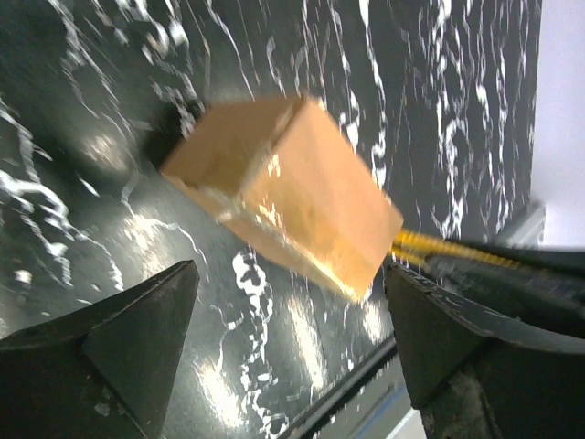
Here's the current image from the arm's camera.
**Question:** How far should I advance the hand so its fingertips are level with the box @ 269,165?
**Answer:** 4.0 cm

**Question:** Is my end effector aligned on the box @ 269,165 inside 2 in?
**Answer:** yes

